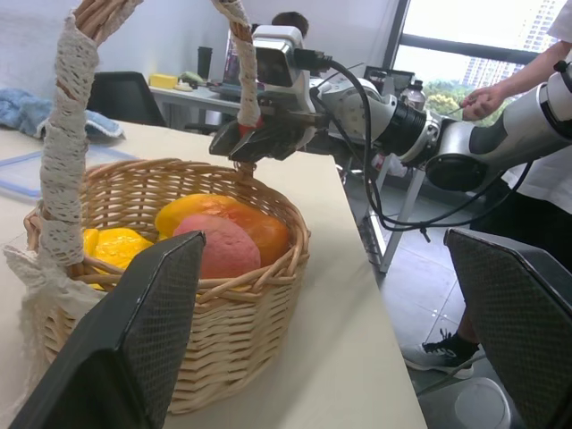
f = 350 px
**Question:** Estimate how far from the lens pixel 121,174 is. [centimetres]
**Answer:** 31 cm

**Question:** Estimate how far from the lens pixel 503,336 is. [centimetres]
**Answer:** 7 cm

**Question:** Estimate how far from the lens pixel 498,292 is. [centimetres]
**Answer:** 8 cm

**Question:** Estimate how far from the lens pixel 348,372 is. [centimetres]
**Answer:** 29 cm

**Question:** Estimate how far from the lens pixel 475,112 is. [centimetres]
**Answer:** 92 cm

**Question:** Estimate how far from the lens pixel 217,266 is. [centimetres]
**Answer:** 23 cm

